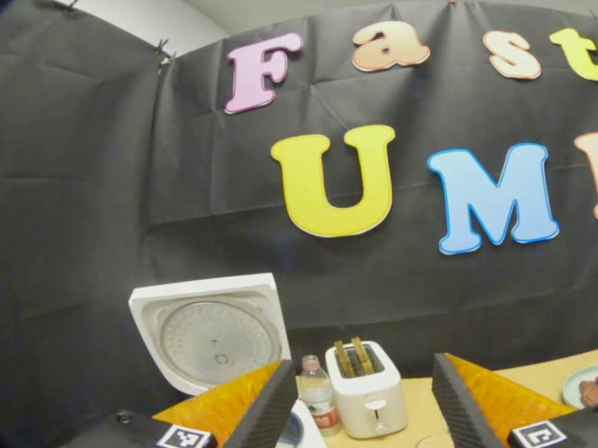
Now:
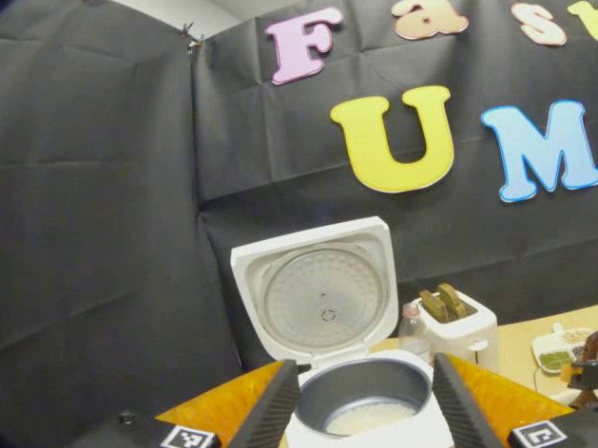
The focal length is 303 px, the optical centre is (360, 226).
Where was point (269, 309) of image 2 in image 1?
[166, 347]
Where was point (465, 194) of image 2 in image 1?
[402, 242]
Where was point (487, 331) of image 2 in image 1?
[387, 391]
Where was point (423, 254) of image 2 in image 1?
[352, 302]
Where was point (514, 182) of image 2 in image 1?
[456, 233]
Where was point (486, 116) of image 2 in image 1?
[433, 160]
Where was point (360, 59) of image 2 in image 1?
[311, 92]
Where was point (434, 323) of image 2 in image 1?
[337, 376]
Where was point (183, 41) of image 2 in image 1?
[155, 58]
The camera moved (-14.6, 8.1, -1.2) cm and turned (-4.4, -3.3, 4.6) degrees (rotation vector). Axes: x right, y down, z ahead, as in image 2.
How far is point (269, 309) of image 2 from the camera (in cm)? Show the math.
In image 1: (166, 347)
Lens distortion: too large to triangulate
Depth ≈ 45.4 cm
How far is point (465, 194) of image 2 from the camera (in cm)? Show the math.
In image 1: (402, 242)
Lens distortion: too large to triangulate
Depth ≈ 84.4 cm
